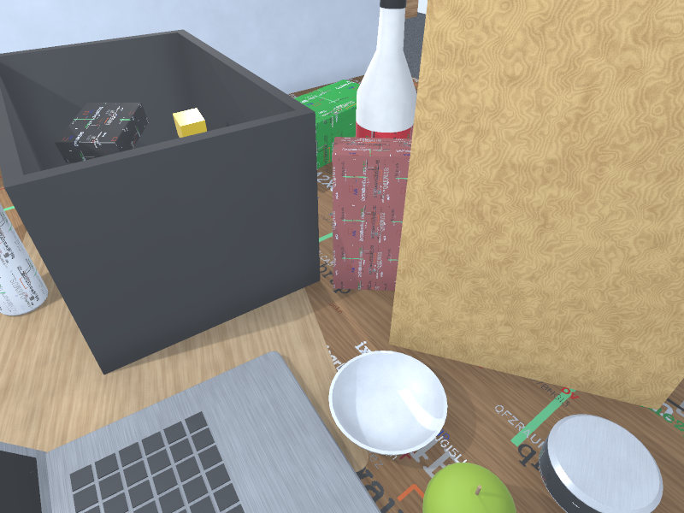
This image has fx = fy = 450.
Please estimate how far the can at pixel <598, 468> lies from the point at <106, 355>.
45.3 centimeters
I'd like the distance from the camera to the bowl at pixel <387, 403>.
43.7 centimeters
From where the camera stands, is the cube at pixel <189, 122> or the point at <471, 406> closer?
The point at <471, 406>
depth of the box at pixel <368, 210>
49.0 centimeters
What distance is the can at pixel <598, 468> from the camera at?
35.9 centimeters
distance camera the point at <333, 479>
37.3 centimeters
